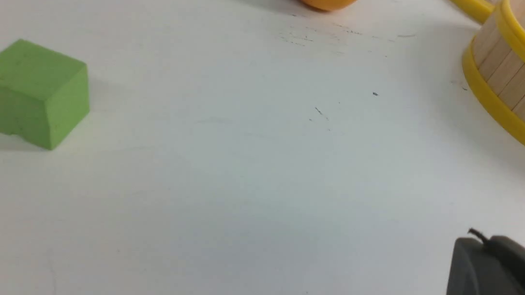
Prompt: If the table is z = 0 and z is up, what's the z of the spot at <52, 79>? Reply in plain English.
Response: The spot at <52, 79> is 3.4 cm above the table.

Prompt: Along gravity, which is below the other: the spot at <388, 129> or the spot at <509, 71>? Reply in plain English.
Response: Of the spot at <388, 129> and the spot at <509, 71>, the spot at <388, 129> is lower.

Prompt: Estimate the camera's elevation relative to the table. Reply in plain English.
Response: The lens's height over the table is 18.8 cm.

